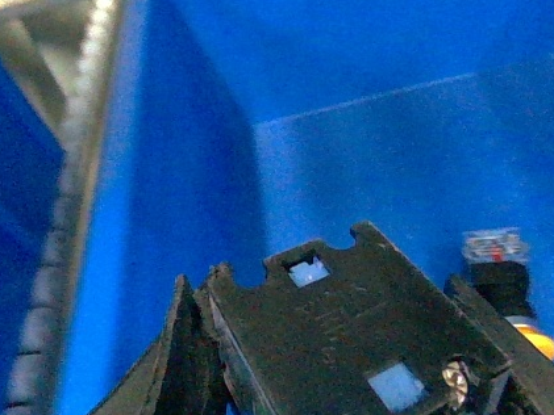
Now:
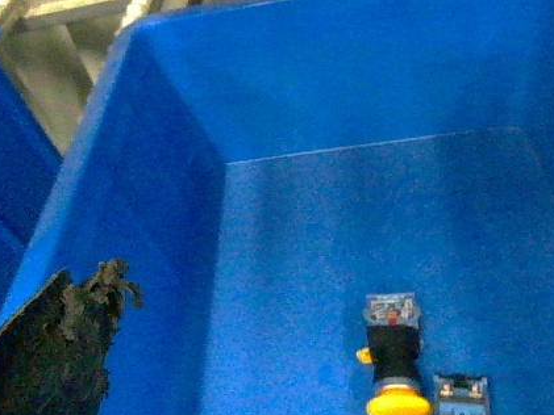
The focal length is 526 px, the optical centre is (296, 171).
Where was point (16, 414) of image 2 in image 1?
on the gripper
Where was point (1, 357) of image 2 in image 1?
on the gripper
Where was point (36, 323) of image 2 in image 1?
on the gripper
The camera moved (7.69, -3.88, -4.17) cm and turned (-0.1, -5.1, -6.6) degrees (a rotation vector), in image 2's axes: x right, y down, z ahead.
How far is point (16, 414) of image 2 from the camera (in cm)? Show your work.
Match in image 1: it moves with the camera, so can't triangulate
Depth by eye ~ 7.1 cm
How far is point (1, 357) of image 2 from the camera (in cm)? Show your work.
Match in image 1: it moves with the camera, so can't triangulate
Depth by eye ~ 7.4 cm
